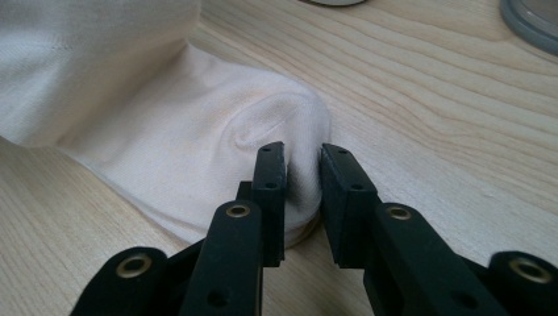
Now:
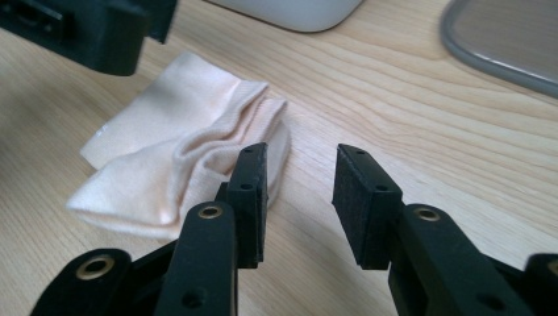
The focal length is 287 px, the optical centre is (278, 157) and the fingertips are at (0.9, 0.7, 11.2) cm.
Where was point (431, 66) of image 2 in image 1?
[491, 49]
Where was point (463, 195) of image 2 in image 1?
[544, 215]
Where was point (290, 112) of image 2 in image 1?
[319, 104]
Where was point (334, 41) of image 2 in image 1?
[369, 17]
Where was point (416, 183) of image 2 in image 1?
[481, 198]
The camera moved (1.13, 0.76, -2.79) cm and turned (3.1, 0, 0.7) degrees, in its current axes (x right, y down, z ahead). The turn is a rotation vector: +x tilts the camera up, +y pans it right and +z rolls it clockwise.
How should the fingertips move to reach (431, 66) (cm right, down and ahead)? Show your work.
Match in image 1: (491, 49)
Lens distortion: small
Without the rotation = (491, 49) rotated by (-3.1, 0, -0.7) degrees = (486, 64)
Parallax in x = 486 - 431 = 55 px
Pixels from centre = 486 - 278 = 208 px
Depth = (focal length × move right - pixels from centre × move ahead) / parallax = (287 × 1.13 - 208 × (-2.79)) / 55 = (324.31 - (-580.32)) / 55 = 904.63 / 55 = 16.4 cm
Right of the camera = (x - centre x) × depth / focal length = (431 - 278) × 16.4 / 287 = 8.7 cm
Down from the camera = (y - centre y) × depth / focal length = (66 - 157) × 16.4 / 287 = -5.2 cm
Offset = (right, down, depth) - fingertips = (8.7, -5.2, 16.4) - (0.9, 0.7, 11.2) = (7.8, -5.9, 5.2) cm
Between the fingers? no
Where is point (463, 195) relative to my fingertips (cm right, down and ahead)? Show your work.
Match in image 1: (544, 215)
Lens distortion: small
Without the rotation = (544, 215) rotated by (-3.1, 0, -0.7) degrees = (548, 228)
Parallax in x = 548 - 463 = 85 px
Pixels from centre = 548 - 278 = 270 px
Depth = (focal length × move right - pixels from centre × move ahead) / parallax = (287 × 1.13 - 270 × (-2.79)) / 85 = (324.31 - (-753.3)) / 85 = 1077.61 / 85 = 12.7 cm
Right of the camera = (x - centre x) × depth / focal length = (463 - 278) × 12.7 / 287 = 8.2 cm
Down from the camera = (y - centre y) × depth / focal length = (195 - 157) × 12.7 / 287 = 1.7 cm
Offset = (right, down, depth) - fingertips = (8.2, 1.7, 12.7) - (0.9, 0.7, 11.2) = (7.3, 1.0, 1.5) cm
Between the fingers? no
